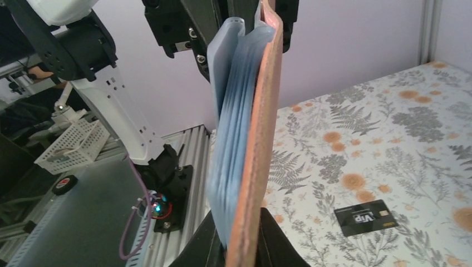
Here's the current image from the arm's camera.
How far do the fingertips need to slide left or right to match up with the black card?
right 21.1 cm
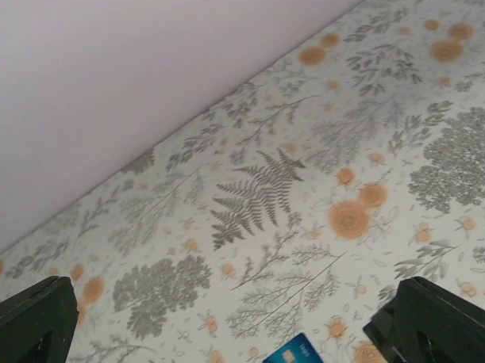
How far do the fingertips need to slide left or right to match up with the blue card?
right 6.5 cm
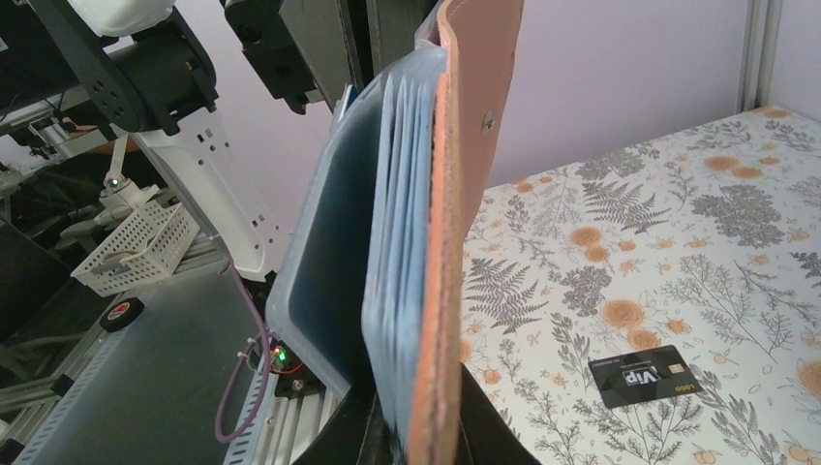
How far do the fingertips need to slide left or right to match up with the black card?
right 22.0 cm
